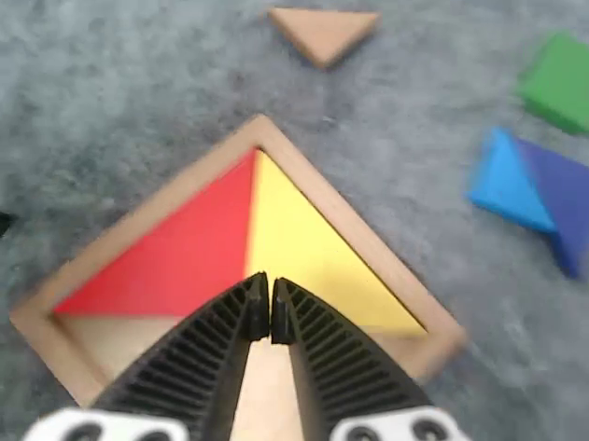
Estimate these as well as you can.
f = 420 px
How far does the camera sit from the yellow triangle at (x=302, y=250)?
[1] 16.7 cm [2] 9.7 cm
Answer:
[1] 16.7 cm
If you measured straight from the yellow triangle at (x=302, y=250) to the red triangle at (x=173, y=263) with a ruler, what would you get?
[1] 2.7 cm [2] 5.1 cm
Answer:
[2] 5.1 cm
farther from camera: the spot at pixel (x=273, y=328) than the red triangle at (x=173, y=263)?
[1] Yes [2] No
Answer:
[2] No
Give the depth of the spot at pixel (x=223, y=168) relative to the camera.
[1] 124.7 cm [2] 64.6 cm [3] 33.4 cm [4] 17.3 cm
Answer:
[4] 17.3 cm
